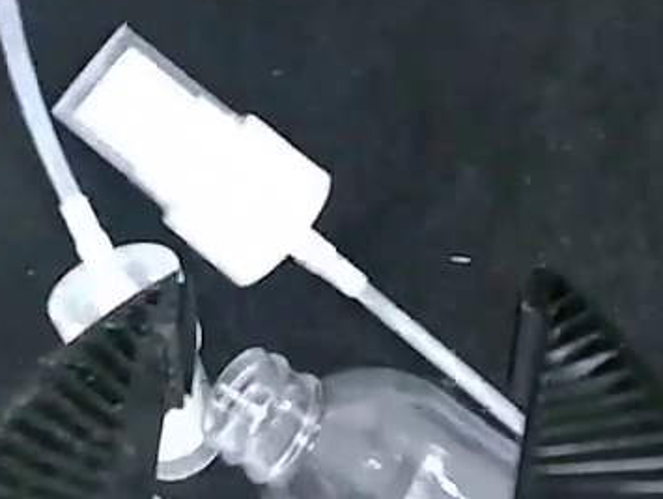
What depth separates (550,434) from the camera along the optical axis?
9.8 centimetres

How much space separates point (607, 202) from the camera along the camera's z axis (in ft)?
0.510

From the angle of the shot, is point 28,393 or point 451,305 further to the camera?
point 451,305

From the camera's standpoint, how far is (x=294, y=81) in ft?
0.459

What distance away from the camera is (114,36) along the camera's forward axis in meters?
0.133

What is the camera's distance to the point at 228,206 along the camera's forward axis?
13.6 centimetres

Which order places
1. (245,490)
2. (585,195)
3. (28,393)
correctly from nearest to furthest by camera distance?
(28,393)
(585,195)
(245,490)

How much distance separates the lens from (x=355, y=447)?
0.145 meters

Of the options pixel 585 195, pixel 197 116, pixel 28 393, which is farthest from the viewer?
pixel 585 195

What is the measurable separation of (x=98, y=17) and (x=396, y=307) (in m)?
0.076

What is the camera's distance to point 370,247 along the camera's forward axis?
15.7 cm

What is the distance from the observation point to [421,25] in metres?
0.137

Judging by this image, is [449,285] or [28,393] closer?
[28,393]

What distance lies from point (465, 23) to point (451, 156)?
0.023m

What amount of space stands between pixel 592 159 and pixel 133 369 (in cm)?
8.8

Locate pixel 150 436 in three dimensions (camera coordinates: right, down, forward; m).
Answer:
(-0.023, 0.024, 0.110)

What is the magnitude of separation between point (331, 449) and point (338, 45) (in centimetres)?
6.7

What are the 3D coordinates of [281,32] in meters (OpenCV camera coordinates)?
(-0.008, -0.035, 0.136)

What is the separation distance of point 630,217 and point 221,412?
81 mm

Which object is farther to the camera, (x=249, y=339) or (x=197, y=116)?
(x=249, y=339)

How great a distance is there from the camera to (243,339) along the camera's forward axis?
6.52 inches

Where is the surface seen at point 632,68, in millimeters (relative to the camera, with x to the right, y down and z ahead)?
(49, -30, 143)

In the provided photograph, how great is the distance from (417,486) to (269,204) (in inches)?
2.14
